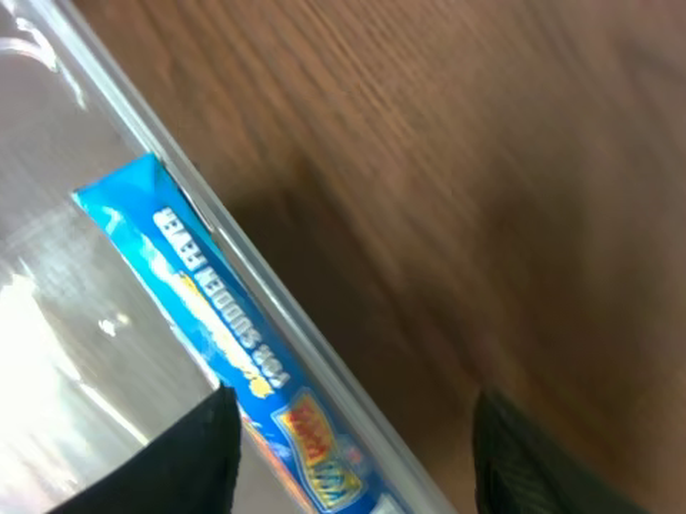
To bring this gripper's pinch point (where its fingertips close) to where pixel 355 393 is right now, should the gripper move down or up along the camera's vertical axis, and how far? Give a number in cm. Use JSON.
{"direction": "down", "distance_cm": 3.8}

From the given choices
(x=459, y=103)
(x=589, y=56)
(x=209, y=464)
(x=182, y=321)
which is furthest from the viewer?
(x=589, y=56)

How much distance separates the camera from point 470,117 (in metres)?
0.271

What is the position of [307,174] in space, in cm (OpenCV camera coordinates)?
(-1.8, -4.4, 24.9)

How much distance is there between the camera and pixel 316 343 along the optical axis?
0.799 feet

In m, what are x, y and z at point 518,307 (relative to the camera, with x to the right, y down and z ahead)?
(0.103, 0.030, 0.269)

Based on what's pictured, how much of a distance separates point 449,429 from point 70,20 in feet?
0.945

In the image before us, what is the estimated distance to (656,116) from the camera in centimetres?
30.0

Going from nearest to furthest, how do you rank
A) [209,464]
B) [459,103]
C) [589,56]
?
[209,464] < [459,103] < [589,56]

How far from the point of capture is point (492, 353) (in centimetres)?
26.4

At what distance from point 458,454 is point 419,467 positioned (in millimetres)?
23

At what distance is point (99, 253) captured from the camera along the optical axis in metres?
0.225

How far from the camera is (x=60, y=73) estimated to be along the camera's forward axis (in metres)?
0.227

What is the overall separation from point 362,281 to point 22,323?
6.42 inches

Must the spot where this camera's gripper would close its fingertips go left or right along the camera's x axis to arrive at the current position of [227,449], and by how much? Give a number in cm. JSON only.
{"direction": "left", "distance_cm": 2.4}

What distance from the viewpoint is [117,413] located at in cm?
22.2

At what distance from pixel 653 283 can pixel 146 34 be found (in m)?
0.331

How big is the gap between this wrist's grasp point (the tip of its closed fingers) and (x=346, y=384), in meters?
0.154

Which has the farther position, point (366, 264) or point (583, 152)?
point (583, 152)

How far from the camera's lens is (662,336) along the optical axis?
289 millimetres

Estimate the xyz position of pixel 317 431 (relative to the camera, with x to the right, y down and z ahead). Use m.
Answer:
(-0.007, 0.050, 0.133)

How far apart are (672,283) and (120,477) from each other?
0.337 metres

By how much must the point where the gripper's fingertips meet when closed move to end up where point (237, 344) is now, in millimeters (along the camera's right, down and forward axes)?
(-32, -10, 35)

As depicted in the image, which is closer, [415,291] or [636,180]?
[415,291]

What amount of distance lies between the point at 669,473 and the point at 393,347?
19.9cm

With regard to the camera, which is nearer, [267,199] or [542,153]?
[267,199]

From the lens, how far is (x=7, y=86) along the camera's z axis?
222 mm
